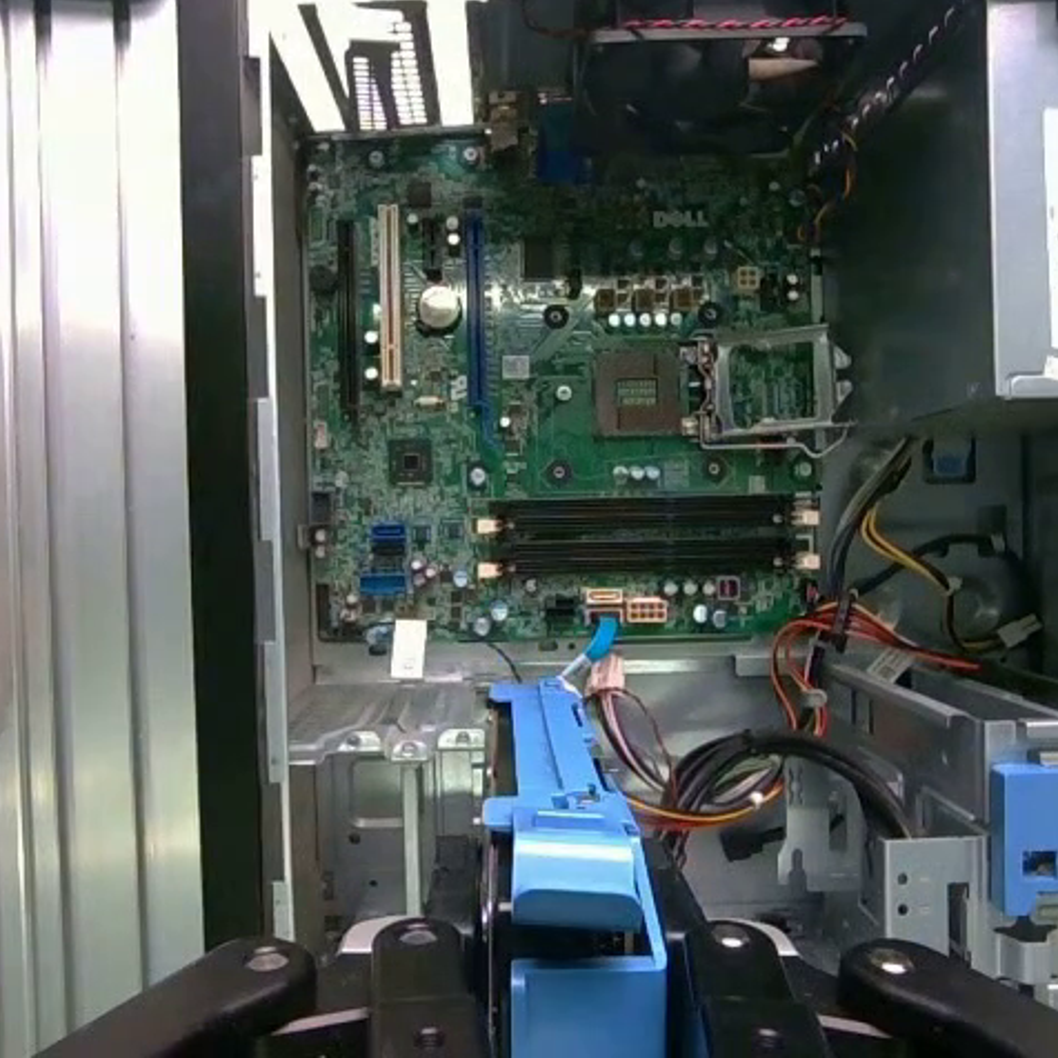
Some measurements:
For my lab report, what is the width of the motherboard?
(A) 24.9cm
(B) 37.1cm
(C) 55.4cm
(A)
